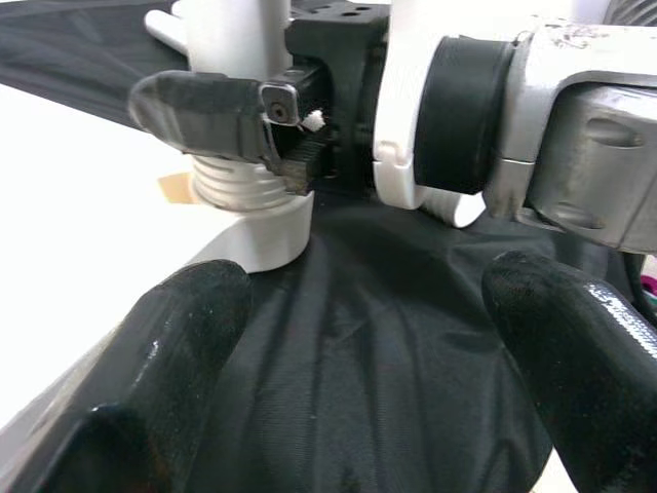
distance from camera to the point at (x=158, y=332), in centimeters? 6.4
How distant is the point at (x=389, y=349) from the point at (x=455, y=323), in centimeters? 2.9
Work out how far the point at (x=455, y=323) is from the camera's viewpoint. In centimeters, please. 15.9
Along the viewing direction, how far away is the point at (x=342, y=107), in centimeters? 11.1
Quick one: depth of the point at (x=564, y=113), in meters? 0.094
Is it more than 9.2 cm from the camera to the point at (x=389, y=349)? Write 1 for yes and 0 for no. 1
